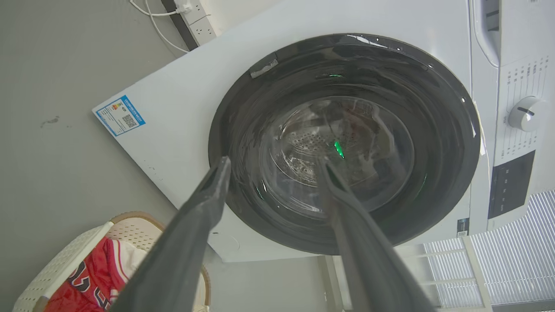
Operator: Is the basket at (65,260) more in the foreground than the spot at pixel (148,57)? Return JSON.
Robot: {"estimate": true}
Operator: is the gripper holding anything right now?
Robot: No, its two fingers are open with nothing between them.
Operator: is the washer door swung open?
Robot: No, the door is closed.
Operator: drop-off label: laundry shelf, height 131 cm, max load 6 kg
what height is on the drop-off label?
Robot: 131 cm
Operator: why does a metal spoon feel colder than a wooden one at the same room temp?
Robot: Metal conducts heat away from your hand faster than wood does.
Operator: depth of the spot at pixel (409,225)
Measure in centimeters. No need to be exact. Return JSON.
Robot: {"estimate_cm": 44}
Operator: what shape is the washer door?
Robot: Round
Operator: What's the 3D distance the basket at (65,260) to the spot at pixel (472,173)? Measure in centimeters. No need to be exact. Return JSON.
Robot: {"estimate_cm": 70}
